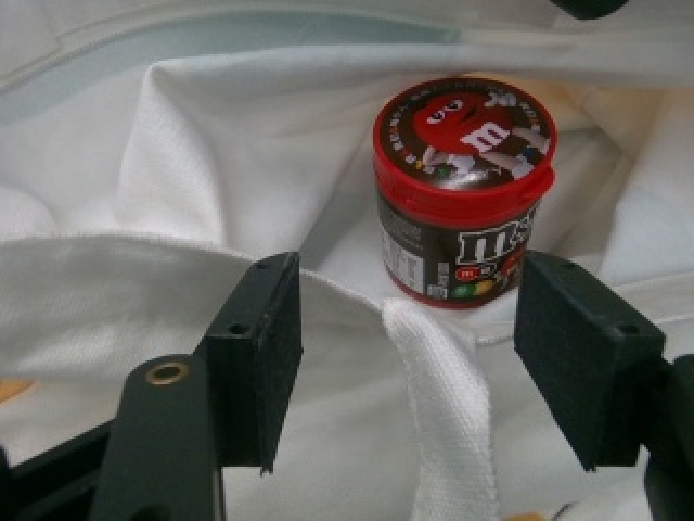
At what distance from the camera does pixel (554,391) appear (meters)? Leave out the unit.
0.085
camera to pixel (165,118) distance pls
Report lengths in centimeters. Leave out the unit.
18.1
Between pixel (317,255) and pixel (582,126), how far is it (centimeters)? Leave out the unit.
15.8
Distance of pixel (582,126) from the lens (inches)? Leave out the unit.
9.8
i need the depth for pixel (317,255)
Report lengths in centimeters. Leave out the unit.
22.9
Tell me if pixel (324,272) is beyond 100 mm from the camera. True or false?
true
